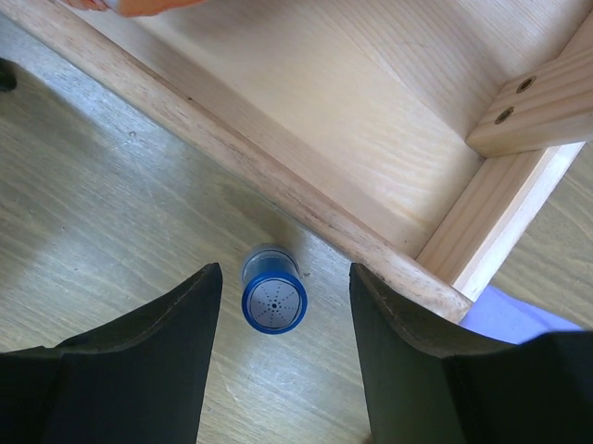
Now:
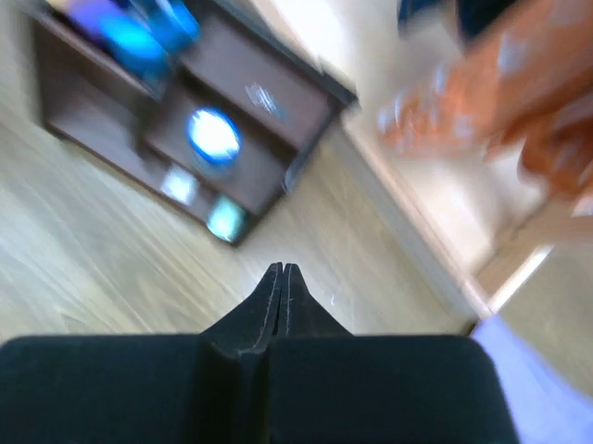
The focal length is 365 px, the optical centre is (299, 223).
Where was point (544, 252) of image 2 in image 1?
[568, 152]
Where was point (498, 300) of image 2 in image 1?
[473, 283]
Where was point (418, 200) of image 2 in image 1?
[283, 114]
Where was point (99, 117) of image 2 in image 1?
out of view
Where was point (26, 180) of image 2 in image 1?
out of view
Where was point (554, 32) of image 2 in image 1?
out of view
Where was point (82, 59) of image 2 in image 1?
out of view
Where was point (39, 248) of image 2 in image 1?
out of view
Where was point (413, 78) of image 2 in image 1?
out of view
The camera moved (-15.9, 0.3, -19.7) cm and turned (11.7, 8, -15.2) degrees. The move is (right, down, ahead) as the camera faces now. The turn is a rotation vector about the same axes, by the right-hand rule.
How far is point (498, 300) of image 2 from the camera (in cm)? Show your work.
Same point in image 1: (473, 283)
Lens distortion: small
Without the rotation = (473, 283) rotated by (-11.7, -8, 15.2) degrees = (392, 396)
Shift in x = 392 - 498 = -106 px
Pixels from centre = 392 - 299 = 93 px
Depth = (focal length * move right - pixels from centre * move ahead) / shift = (365 * (-15.9) - 93 * (-19.7)) / (-106) = (-5803.5 - (-1832.1)) / (-106) = -3971.4 / (-106) = 37.5 cm
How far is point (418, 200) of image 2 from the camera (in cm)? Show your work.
Same point in image 1: (283, 114)
Lens distortion: small
Without the rotation = (283, 114) rotated by (-11.7, -8, 15.2) degrees = (252, 183)
Shift in x = 252 - 418 = -166 px
Pixels from centre = 252 - 299 = -47 px
Depth = (focal length * move right - pixels from centre * move ahead) / shift = (365 * (-15.9) - (-47) * (-19.7)) / (-166) = (-5803.5 - 925.9) / (-166) = -6729.4 / (-166) = 40.5 cm
